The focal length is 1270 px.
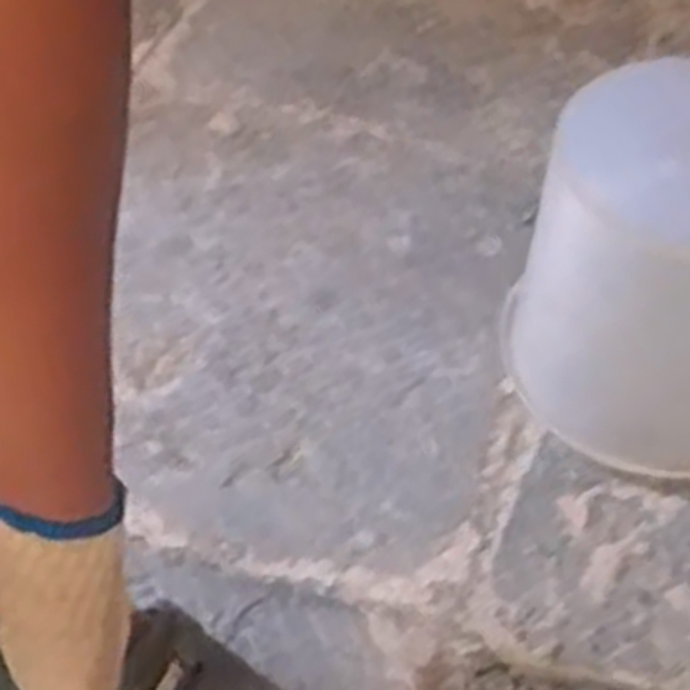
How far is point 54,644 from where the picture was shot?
1.605 feet

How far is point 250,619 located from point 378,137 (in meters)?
0.53

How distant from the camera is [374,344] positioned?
3.632ft

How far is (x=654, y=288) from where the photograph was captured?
2.933 ft

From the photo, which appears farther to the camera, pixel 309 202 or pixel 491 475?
pixel 309 202

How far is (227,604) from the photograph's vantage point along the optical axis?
3.131ft

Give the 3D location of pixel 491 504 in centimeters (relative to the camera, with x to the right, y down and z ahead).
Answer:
(11.5, 12.4, 99.5)

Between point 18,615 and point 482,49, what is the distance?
100.0 cm

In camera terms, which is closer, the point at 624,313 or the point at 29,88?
the point at 29,88

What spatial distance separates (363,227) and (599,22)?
434 millimetres

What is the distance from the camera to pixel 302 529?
1.00m

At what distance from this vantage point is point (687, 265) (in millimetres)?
876

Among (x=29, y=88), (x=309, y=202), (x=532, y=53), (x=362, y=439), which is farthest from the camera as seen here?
(x=532, y=53)

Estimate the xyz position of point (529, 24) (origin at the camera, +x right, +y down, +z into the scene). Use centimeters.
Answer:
(21.0, -36.6, 142.6)

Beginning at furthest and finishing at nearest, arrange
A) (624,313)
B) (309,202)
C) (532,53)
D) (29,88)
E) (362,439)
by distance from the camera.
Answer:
1. (532,53)
2. (309,202)
3. (362,439)
4. (624,313)
5. (29,88)

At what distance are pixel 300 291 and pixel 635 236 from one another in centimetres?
34.7

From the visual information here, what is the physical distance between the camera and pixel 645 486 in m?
1.00

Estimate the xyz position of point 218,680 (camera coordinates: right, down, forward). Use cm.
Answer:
(-8.0, 21.6, 84.5)

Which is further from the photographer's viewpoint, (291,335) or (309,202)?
(309,202)

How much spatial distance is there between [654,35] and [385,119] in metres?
0.34

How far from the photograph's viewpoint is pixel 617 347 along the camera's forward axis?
3.118 feet

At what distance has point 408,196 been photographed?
119.8 cm

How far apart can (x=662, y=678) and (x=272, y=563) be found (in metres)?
0.30
